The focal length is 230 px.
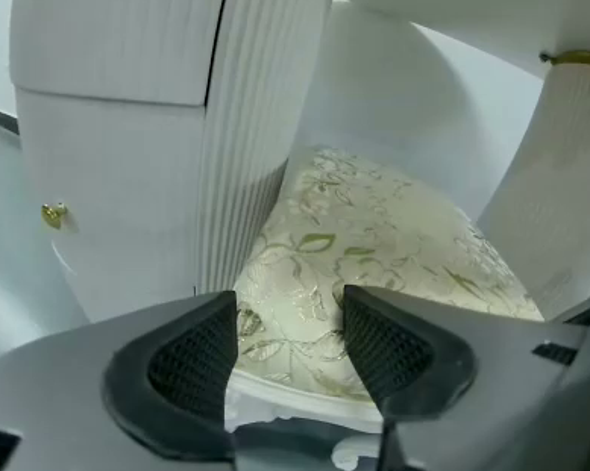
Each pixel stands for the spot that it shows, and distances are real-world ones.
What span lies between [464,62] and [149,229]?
0.74 metres

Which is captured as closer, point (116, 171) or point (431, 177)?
point (116, 171)

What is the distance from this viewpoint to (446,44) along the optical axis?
1.230ft

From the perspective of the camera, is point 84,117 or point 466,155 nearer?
point 84,117

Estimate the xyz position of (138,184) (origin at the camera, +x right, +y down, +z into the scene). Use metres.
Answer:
(-0.126, -0.036, 0.160)

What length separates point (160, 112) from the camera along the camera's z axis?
12.8 cm

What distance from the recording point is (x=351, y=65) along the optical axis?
0.46 m

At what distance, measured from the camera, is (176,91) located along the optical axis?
0.12 m

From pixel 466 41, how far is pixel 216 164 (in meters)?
0.62

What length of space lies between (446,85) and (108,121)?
2.262ft

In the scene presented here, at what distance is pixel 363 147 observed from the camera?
589 millimetres

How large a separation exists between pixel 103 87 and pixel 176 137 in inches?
2.46

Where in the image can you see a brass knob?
(50, 217)

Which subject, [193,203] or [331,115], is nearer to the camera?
[193,203]

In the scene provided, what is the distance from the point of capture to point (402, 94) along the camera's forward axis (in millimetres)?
481

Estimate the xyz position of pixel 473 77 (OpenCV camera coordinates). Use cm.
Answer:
(48.0, -38.1, 41.1)

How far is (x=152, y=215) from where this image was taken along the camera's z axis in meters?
0.18

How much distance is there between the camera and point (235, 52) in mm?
120

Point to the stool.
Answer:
[372, 247]
